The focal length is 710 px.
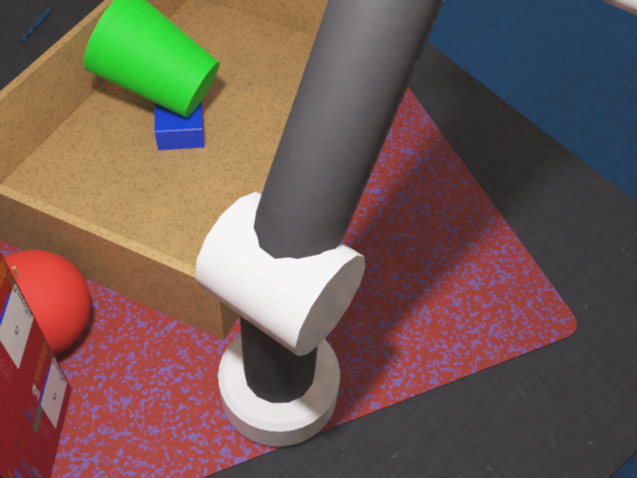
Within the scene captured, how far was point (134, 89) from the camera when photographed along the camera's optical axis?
0.621 m

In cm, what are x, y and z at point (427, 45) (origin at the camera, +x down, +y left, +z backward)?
(-21.6, -12.2, -78.5)

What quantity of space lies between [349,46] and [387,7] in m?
0.024

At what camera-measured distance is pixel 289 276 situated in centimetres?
36.3

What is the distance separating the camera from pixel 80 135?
0.667 metres

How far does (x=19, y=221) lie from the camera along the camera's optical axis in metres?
0.548

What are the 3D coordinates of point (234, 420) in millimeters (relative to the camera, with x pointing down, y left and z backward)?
(125, 58, -487)

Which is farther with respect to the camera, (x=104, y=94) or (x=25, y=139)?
(x=104, y=94)

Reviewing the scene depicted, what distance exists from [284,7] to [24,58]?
27.9 centimetres

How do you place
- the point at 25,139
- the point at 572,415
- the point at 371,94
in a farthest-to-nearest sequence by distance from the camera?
1. the point at 25,139
2. the point at 572,415
3. the point at 371,94

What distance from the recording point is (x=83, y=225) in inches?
20.14

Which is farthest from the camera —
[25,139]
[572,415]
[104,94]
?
[104,94]

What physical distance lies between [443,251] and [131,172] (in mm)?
289

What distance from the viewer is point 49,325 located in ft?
1.585

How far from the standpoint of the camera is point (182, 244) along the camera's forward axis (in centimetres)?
59.5

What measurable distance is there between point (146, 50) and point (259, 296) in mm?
318

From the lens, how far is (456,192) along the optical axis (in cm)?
65.1

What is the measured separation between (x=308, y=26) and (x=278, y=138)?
16.5cm

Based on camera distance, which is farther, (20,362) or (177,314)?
(177,314)

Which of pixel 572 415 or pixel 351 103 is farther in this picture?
pixel 572 415

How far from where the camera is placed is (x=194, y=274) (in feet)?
1.611

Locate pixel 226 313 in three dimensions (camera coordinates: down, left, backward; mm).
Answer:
(55, 68, -525)

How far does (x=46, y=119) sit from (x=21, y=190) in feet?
0.242
